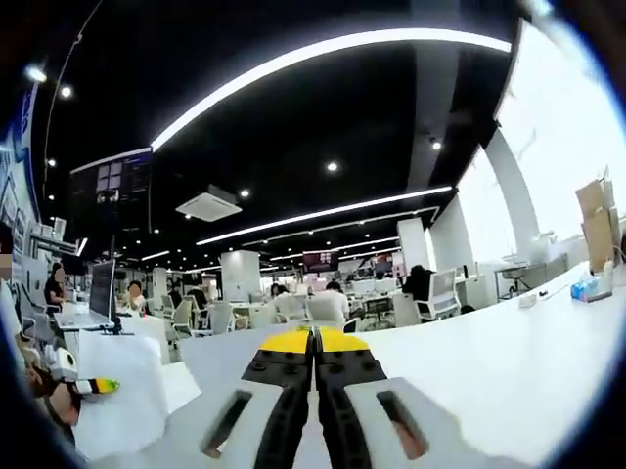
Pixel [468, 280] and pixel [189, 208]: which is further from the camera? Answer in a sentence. My answer is pixel [189, 208].
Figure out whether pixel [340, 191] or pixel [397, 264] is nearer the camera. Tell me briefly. pixel [340, 191]
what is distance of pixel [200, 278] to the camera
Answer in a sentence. It's 14.5 ft away.
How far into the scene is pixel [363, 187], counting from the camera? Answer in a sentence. That's 12.7 ft.
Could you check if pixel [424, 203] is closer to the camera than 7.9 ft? no
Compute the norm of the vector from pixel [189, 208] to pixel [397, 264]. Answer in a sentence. I get 17.0 ft.
